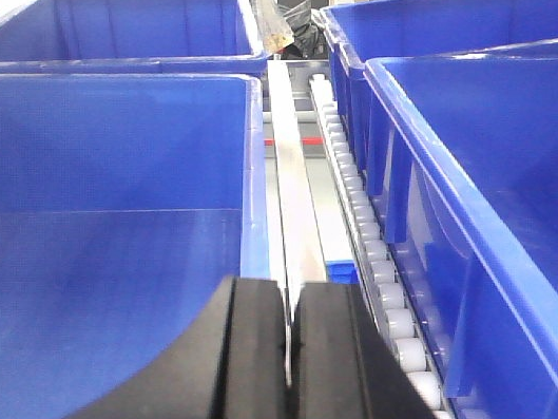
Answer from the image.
Looking through the camera, the spot at pixel (165, 210) is about 23.6 inches away.
Of the spot at pixel (7, 388) and the spot at pixel (193, 146), nearest the camera position is the spot at pixel (7, 388).
The depth at the spot at pixel (81, 37) is 37.8 inches.
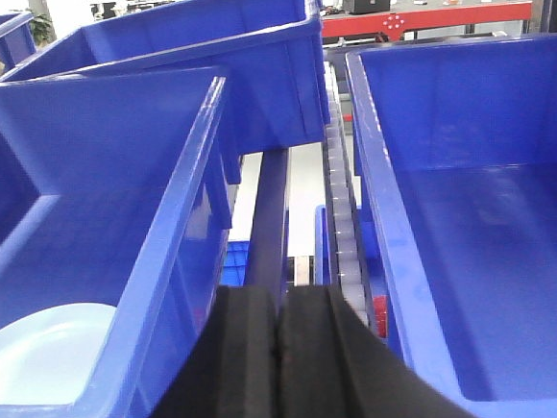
Looking through the camera, the spot at pixel (556, 191) is about 22.8 inches away.
Of the spot at pixel (67, 42) and the spot at pixel (492, 356), nearest the camera position is the spot at pixel (492, 356).
The depth at the spot at pixel (485, 191) is 23.5 inches.
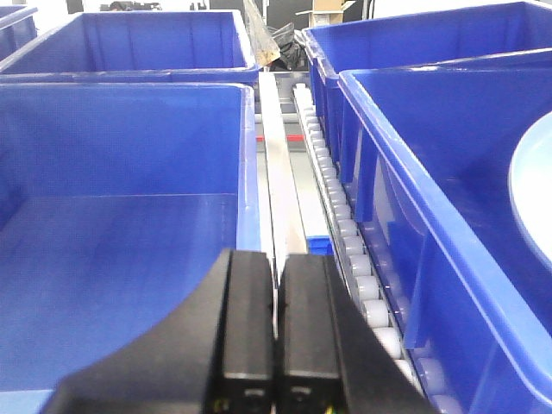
Looking through the camera, the spot at pixel (541, 47) is about 32.5 inches away.
Of the spot at pixel (548, 18) and the spot at pixel (217, 381), nearest the camera position is the spot at pixel (217, 381).
The depth at the spot at pixel (29, 321) is 16.4 inches.
